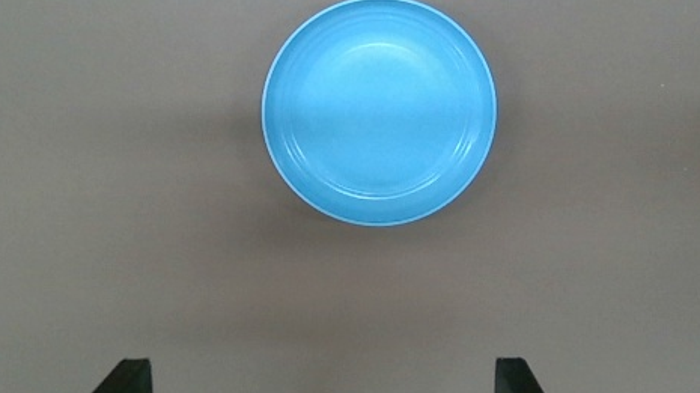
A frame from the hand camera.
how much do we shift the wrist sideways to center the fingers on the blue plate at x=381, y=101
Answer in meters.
Roughly 0.027 m to the right for the blue plate at x=381, y=101.
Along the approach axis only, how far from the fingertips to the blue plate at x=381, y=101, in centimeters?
Around 35.0 cm to go.
